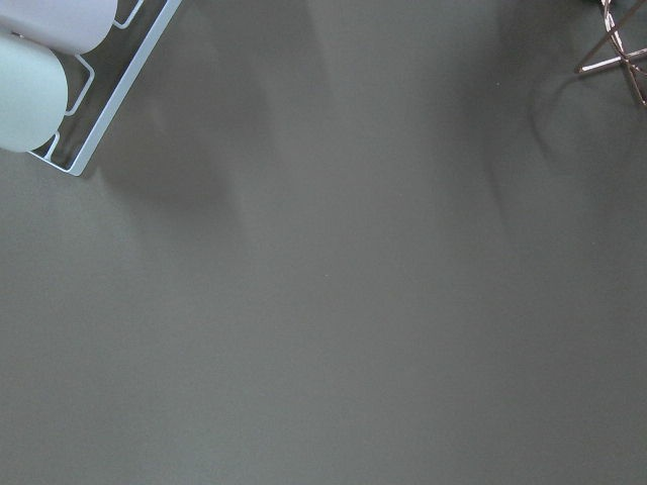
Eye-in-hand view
Query: Find the distance between point (204, 422) and the camera.
Result: Roughly 0.373 m.
Query: Distance of point (294, 51) relative to point (347, 382)?
Result: Roughly 0.274 m.
Query: What distance separates point (294, 51) from the camera?
Result: Roughly 0.394 m.
Query: need distance point (204, 422) to point (359, 16)
Result: Roughly 0.355 m.
Query: What depth would a depth sensor at the camera report for point (120, 342)?
Result: Roughly 0.385 m.
